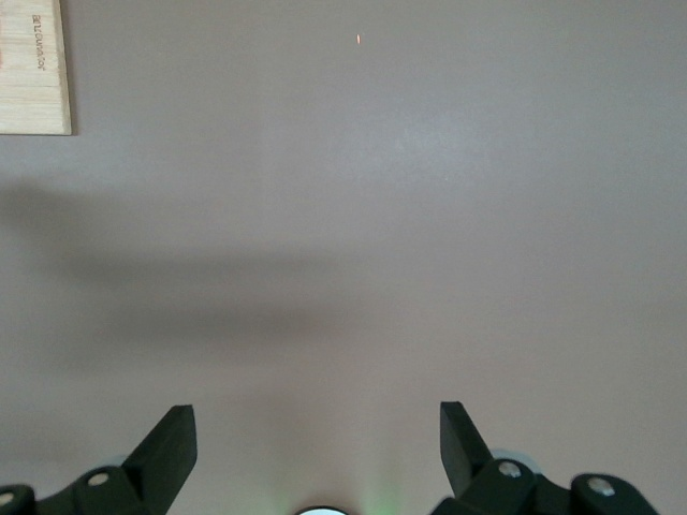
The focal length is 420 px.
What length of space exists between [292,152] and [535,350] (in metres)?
0.477

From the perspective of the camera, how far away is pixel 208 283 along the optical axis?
63.7 centimetres

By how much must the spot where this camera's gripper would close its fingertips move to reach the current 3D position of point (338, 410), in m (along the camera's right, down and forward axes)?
(-0.001, 0.185, 0.506)

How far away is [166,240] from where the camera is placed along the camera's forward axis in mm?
627

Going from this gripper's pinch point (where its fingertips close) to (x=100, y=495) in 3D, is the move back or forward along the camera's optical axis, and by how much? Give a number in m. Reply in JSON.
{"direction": "back", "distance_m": 0.066}

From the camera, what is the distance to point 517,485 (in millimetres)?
98

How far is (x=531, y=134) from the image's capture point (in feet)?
1.931

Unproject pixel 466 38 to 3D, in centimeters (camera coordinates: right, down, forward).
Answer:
(16.6, -30.5, 56.8)

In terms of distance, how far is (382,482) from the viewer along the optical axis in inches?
27.19

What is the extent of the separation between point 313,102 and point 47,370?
0.602 m

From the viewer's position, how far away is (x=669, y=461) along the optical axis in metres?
0.671

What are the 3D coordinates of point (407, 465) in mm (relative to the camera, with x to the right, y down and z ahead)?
(101, 341, 684)

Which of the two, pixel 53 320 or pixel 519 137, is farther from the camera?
pixel 53 320

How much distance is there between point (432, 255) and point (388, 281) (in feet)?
0.250

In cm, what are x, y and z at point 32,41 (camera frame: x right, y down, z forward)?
(-43.1, -30.0, 56.8)

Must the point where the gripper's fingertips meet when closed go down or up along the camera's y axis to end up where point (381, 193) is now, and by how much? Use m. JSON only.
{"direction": "up", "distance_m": 0.156}

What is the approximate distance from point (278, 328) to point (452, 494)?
0.405 meters

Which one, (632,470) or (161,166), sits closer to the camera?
(161,166)

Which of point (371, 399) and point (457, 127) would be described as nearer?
point (457, 127)

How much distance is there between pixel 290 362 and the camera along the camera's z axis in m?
0.657

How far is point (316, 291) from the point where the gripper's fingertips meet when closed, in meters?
0.473

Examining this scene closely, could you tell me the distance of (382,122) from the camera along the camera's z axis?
23.25 inches

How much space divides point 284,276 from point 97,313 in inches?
12.04

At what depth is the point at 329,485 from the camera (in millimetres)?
694

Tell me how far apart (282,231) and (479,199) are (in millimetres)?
293
